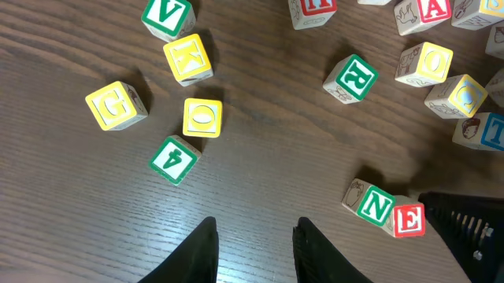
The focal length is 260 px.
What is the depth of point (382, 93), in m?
0.250
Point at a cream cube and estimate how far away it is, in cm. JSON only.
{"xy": [455, 97], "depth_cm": 22.6}
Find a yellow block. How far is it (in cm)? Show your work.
Location: (201, 109)
Edge pixels: (183, 116), (221, 119)
Span in the image = sqrt((221 - 183)^2 + (119 - 116)^2) = 38 px
True span ≈ 3.0 cm
Depth = focal length * true span / span in the image = 260 * 3.0 / 38 = 20.5 cm
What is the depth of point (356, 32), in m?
0.244
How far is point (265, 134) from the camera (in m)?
0.241
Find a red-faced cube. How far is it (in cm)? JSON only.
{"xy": [420, 14], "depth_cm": 21.9}
